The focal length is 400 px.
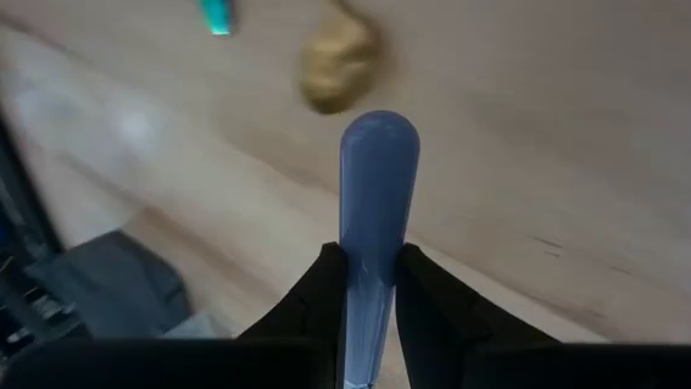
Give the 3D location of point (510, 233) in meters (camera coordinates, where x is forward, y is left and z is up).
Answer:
(0.163, -0.068, -0.016)

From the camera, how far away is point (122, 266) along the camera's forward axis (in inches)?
14.93

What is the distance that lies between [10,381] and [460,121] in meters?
0.15

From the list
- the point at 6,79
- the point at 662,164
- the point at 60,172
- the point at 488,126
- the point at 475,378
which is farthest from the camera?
the point at 60,172

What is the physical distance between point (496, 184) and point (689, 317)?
0.260ft

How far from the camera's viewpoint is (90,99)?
31.9 cm

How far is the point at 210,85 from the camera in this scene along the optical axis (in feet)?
0.74

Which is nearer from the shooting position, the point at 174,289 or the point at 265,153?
the point at 265,153

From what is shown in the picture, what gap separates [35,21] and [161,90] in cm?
15.4

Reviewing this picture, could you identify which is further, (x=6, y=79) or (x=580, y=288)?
(x=6, y=79)

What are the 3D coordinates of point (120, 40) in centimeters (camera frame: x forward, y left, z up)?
(25.7, 14.9, 10.1)

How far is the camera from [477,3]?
130 millimetres

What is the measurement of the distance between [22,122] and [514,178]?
522 mm

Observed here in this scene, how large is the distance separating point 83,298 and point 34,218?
0.982 feet

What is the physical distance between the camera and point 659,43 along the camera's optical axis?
11.0 cm

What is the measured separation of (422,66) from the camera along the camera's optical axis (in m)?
0.15

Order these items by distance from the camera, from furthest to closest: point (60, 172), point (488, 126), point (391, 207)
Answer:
point (60, 172), point (488, 126), point (391, 207)

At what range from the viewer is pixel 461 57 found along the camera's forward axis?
5.57 inches

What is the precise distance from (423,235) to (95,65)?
0.27m

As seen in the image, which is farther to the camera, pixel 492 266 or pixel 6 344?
pixel 6 344

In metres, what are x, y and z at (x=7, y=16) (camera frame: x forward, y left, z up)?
(0.332, 0.288, 0.152)

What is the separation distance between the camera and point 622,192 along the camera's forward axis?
0.13m

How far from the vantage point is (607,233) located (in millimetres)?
141
